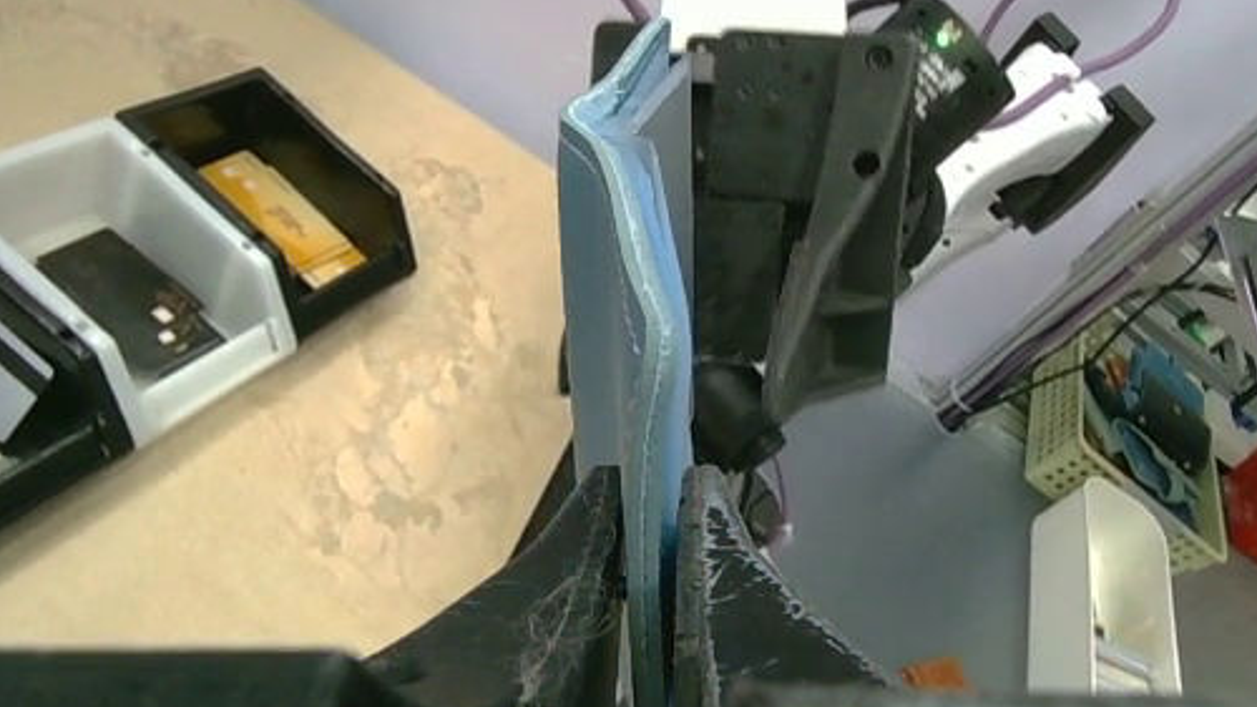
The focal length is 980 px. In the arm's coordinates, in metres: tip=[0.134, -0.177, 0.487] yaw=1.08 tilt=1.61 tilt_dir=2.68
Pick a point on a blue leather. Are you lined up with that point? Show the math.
Blue leather: pixel (619, 212)
Where the gripper would land, going straight down: below the image
Error right in the image ≈ -0.025 m
Error up in the image ≈ 0.014 m
Image right, in the arm's axes = (cos(yaw), sin(yaw)) = (cos(1.08), sin(1.08)) = (0.471, 0.882)
Image up, in the arm's axes = (-sin(yaw), cos(yaw)) = (-0.882, 0.471)
Move = error right · image right + error up · image up = -0.025 · (0.471, 0.882) + 0.014 · (-0.882, 0.471) = (-0.024, -0.015) m
New position = tip + move = (0.134, -0.177) + (-0.024, -0.015) = (0.110, -0.192) m
Distance to move = √((-0.024)² + (-0.015)²) = 0.028 m
Lined up (within 0.02 m)? 0.028 ≥ 0.02, so no
